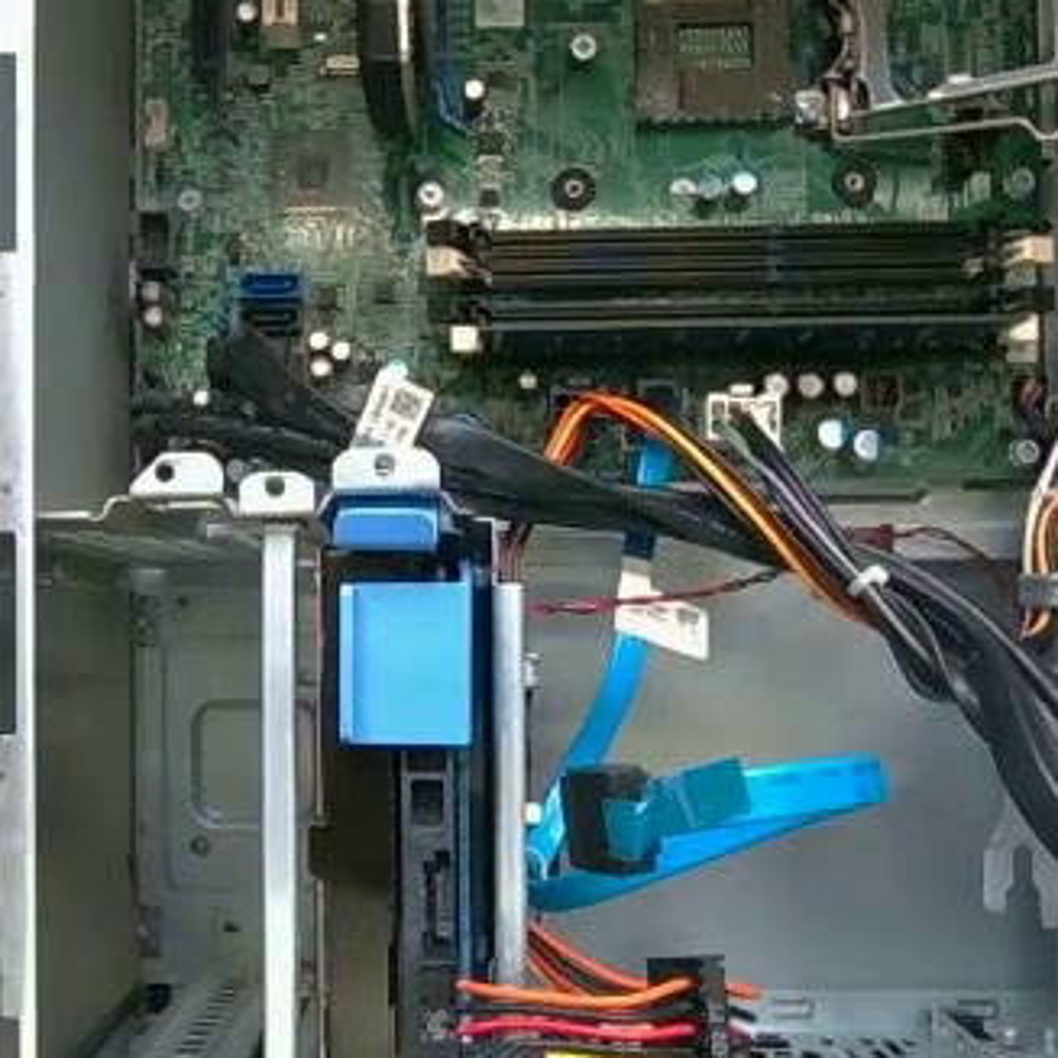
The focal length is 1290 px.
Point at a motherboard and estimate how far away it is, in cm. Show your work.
Position in the image: (499, 95)
Opposite edges: (140, 156), (1043, 156)
Size in pixels = 1043 - 140 = 903 px
True size: about 24.3 cm
Depth = focal length * true size / size in pixels = 1290 * 24.3 / 903 = 34.7 cm
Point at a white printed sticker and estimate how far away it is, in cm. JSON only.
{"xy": [671, 626], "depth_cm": 30.0}
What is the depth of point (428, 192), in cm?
34.9
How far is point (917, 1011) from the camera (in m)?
0.351
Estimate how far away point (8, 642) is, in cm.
20.2
